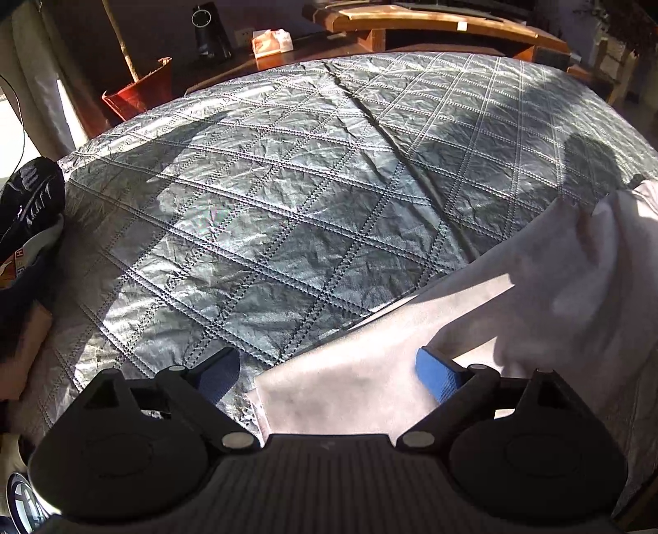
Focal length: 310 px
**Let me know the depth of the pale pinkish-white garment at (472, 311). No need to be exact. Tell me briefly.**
Close to 151 millimetres.

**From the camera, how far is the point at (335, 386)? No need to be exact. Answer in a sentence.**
I'd estimate 143 millimetres.

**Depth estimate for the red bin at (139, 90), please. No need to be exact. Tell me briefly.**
626 millimetres.

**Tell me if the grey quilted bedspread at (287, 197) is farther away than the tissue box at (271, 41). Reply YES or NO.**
NO

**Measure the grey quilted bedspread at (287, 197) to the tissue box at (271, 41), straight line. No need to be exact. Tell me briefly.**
Around 892 millimetres, point to point.

